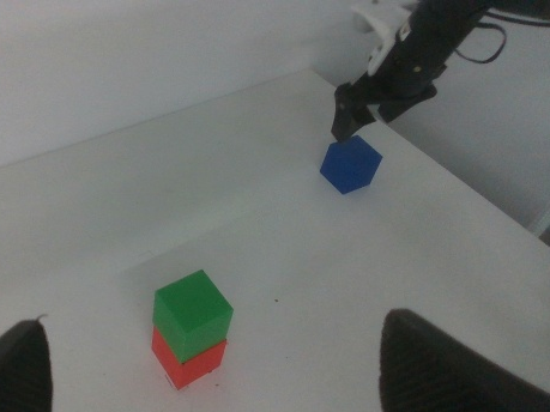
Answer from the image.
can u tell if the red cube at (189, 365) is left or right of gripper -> Left.
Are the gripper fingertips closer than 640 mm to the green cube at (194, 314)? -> Yes.
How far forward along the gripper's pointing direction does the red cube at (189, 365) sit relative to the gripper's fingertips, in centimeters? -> 30.2 cm.
